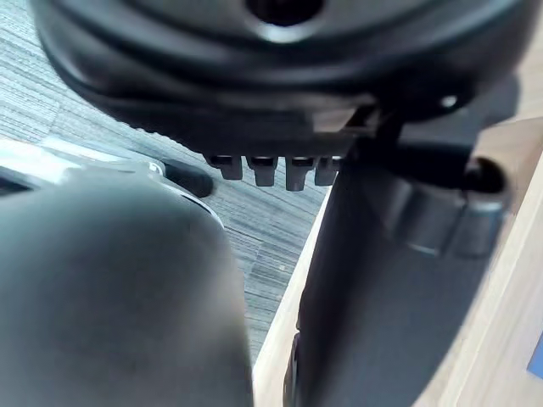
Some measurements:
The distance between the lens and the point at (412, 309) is 4.9 centimeters.
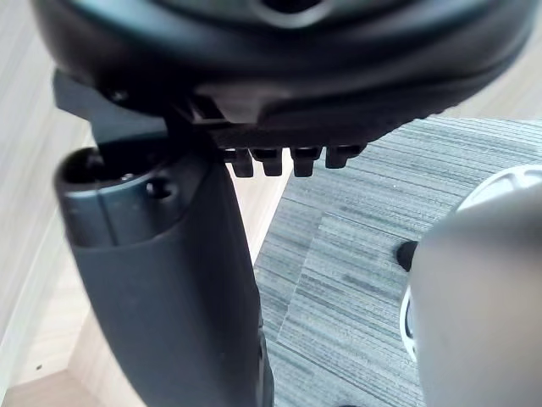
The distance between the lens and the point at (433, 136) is 55.6 centimeters.
